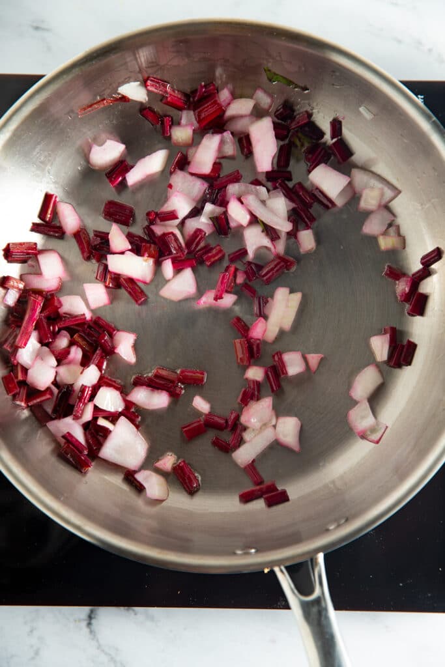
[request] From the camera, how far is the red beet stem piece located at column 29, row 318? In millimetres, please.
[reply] About 501 mm.
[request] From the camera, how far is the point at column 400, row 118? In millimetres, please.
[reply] About 499 mm.
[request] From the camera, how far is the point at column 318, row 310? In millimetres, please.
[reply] About 528 mm.
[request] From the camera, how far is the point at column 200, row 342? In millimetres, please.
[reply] About 524 mm.
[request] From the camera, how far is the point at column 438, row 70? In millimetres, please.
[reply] About 539 mm.
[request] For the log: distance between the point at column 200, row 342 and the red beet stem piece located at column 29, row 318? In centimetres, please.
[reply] roughly 11.0 cm
